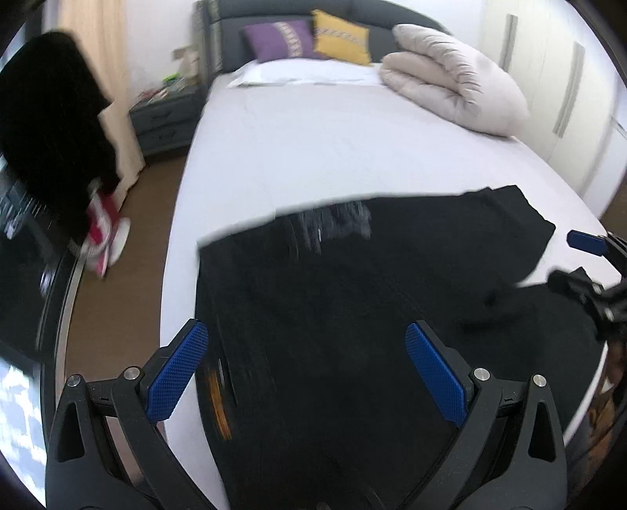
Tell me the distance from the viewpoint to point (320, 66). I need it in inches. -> 36.2 inches
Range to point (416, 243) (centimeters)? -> 28.0 centimeters
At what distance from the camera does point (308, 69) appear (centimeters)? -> 90.2 centimeters
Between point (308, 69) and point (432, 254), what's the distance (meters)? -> 1.097 meters
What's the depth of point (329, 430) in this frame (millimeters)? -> 158 millimeters
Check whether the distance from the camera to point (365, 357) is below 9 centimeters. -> Nope
